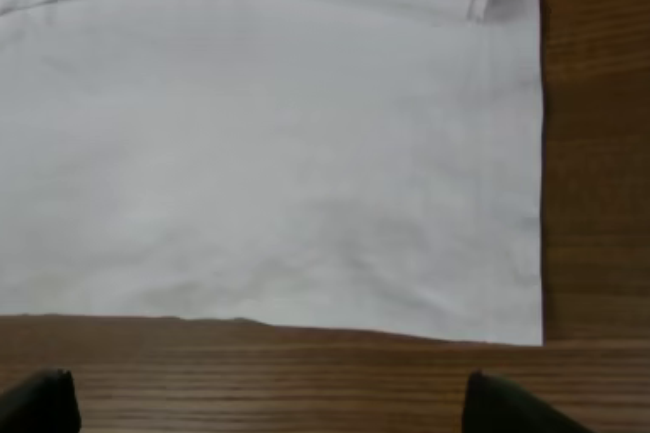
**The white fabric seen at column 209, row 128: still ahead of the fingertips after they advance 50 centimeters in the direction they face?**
no

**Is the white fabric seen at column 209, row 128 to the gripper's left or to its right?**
left

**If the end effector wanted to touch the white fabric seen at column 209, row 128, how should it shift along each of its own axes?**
3.4 centimeters to the left, 2.0 centimeters down, 21.5 centimeters forward

